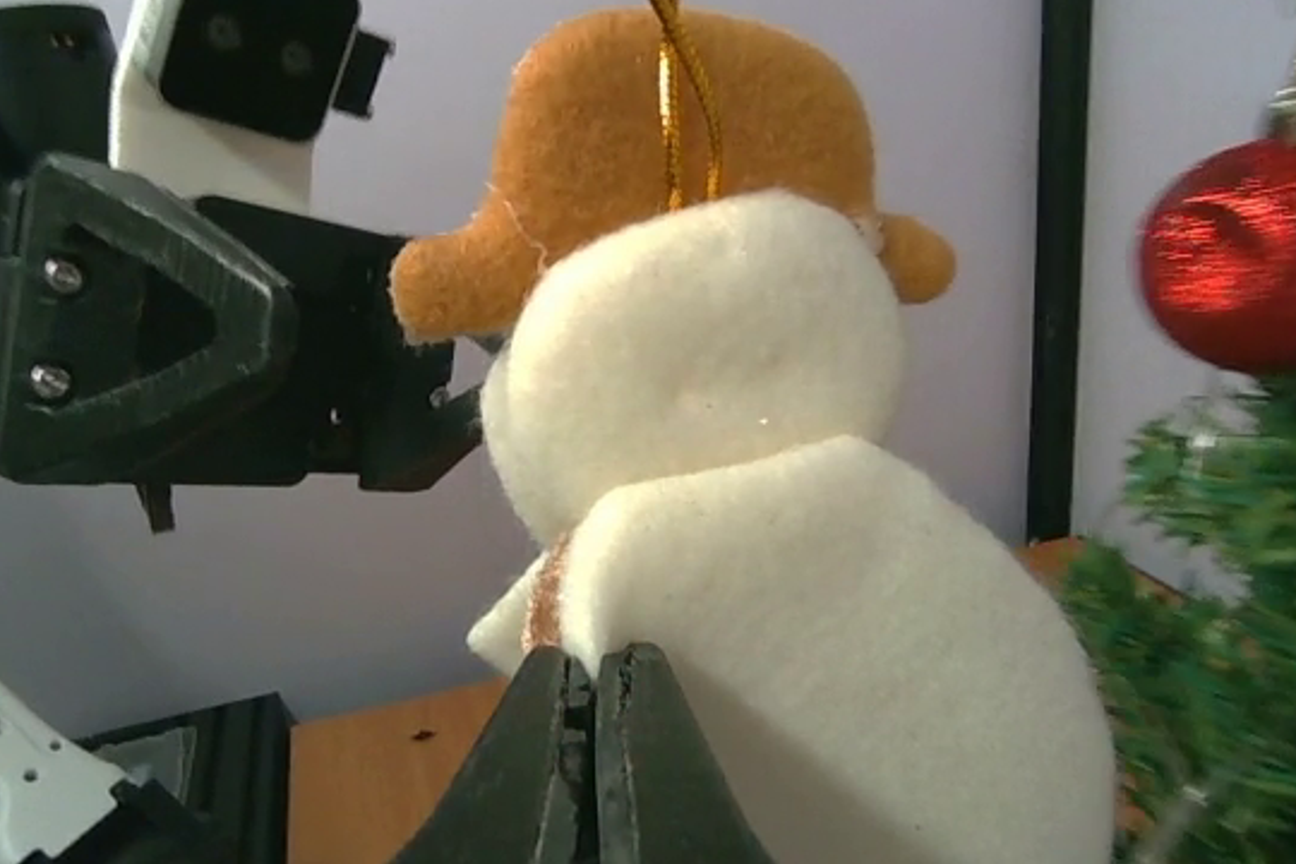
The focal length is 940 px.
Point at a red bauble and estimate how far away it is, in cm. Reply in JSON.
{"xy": [1246, 260], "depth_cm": 18.3}
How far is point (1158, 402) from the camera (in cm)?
77.7
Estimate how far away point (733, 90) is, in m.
0.105
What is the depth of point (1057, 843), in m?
0.093
